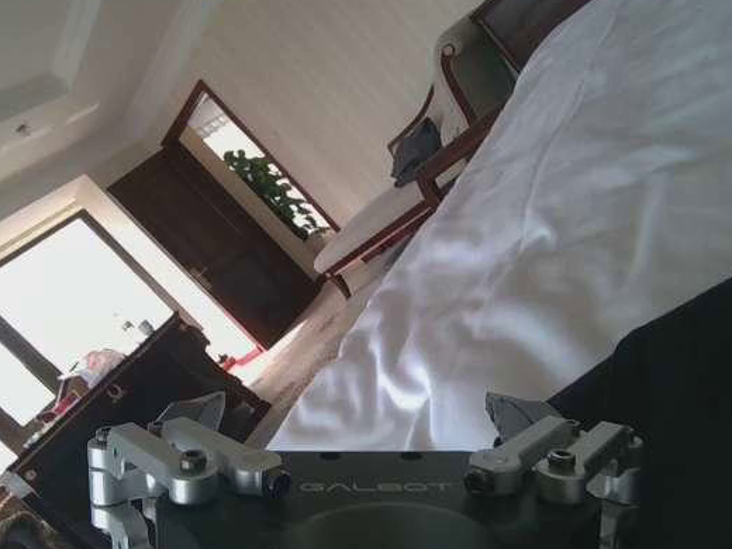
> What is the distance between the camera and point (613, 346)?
Close to 0.269m.
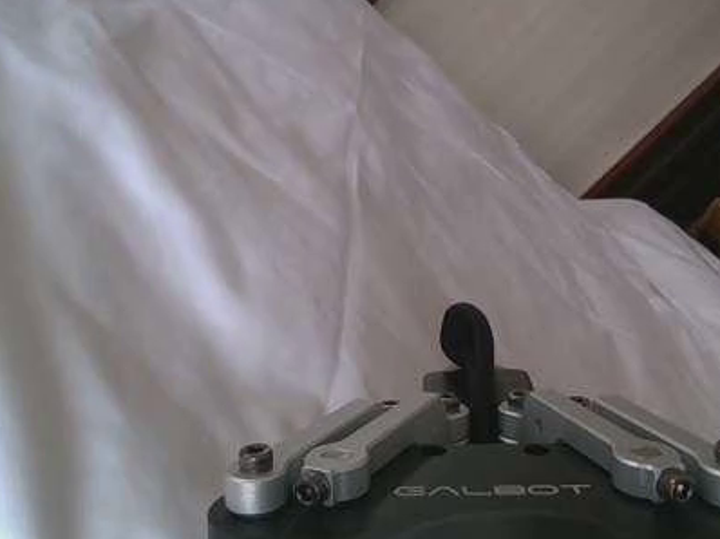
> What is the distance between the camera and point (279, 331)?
Close to 0.342m.
